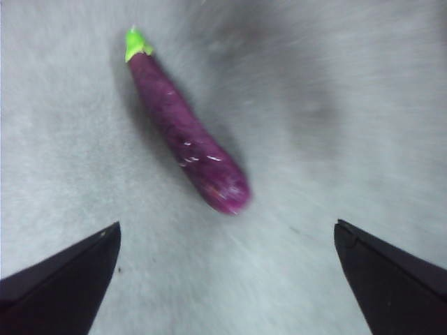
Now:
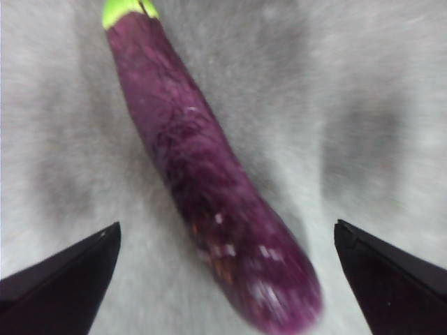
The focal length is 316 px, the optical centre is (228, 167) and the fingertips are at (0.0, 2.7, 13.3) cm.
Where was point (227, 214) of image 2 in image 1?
[191, 141]
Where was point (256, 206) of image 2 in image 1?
[207, 137]
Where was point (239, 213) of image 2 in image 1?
[197, 140]
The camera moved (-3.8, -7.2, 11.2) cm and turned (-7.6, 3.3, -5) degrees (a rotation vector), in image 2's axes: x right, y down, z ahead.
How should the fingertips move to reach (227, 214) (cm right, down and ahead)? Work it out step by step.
Match in image 1: (191, 141)
Lens distortion: small
With the camera's turn undone = (191, 141) rotated by (7.6, -3.3, 5) degrees = (176, 94)
Parallax in y = 94 − 214 = -120 px
Pixels from centre = 94 − 167 = -73 px
Depth = (focal length × move down − pixels from centre × move ahead) / parallax = (316 × (-7.2) − (-73) × 11.2) / (-120) = (-2275.2 − (-817.6)) / (-120) = -1457.6 / (-120) = 12.1 cm
Right of the camera = (x − centre x) × depth / focal length = (227 − 228) × 12.1 / 316 = 0.0 cm
Down from the camera = (y − centre y) × depth / focal length = (214 − 167) × 12.1 / 316 = 1.8 cm
Offset = (right, down, depth) − fingertips = (0.0, 1.8, 12.1) − (0.0, 2.7, 13.3) = (0.0, -0.9, -1.2) cm
Between the fingers? maybe
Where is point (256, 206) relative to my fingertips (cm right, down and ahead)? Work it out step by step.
Match in image 1: (207, 137)
Lens distortion: small
With the camera's turn undone = (207, 137) rotated by (7.6, -3.3, 5) degrees = (193, 91)
Parallax in y = 91 − 206 = -115 px
Pixels from centre = 91 − 167 = -76 px
Depth = (focal length × move down − pixels from centre × move ahead) / parallax = (316 × (-7.2) − (-76) × 11.2) / (-115) = (-2275.2 − (-851.2)) / (-115) = -1424 / (-115) = 12.4 cm
Right of the camera = (x − centre x) × depth / focal length = (256 − 228) × 12.4 / 316 = 1.1 cm
Down from the camera = (y − centre y) × depth / focal length = (206 − 167) × 12.4 / 316 = 1.5 cm
Offset = (right, down, depth) − fingertips = (1.1, 1.5, 12.4) − (0.0, 2.7, 13.3) = (1.1, -1.2, -0.9) cm
Between the fingers? maybe
